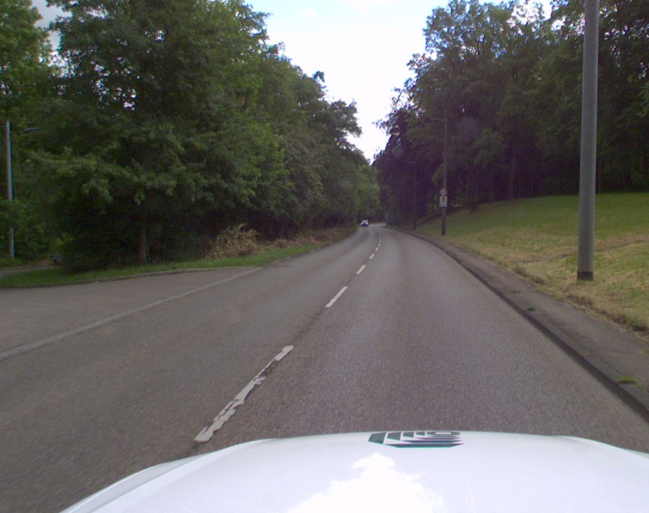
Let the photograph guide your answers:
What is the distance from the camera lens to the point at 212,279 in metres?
15.2

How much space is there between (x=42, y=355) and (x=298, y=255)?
18.2 m

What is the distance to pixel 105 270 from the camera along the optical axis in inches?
854

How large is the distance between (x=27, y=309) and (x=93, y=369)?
568cm

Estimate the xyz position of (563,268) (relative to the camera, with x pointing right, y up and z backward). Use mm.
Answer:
(5880, -291, -12948)

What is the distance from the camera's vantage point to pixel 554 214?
103 feet

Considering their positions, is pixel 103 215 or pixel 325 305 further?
pixel 103 215

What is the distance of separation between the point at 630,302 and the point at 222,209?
21.6 m

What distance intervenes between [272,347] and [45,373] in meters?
2.39

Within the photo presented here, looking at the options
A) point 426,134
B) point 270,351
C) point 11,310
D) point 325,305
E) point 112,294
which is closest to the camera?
point 270,351

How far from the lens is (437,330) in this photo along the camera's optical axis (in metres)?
7.72

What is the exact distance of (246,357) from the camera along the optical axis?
6.76 m

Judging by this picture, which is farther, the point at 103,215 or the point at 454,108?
the point at 454,108

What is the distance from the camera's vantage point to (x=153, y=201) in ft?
68.2

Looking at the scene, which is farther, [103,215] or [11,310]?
[103,215]

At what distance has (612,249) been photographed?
1431cm

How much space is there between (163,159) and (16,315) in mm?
9114

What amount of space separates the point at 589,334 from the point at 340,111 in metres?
62.1

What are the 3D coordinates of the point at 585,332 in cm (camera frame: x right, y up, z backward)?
(331, -95, -671)

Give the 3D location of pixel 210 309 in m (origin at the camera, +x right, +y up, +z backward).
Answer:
(-1.94, -0.90, -10.45)

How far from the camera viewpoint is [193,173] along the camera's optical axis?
1906 centimetres

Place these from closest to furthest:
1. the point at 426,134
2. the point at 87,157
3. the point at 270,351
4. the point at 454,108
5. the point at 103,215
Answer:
the point at 270,351 → the point at 87,157 → the point at 103,215 → the point at 454,108 → the point at 426,134

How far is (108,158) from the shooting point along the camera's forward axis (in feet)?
60.9
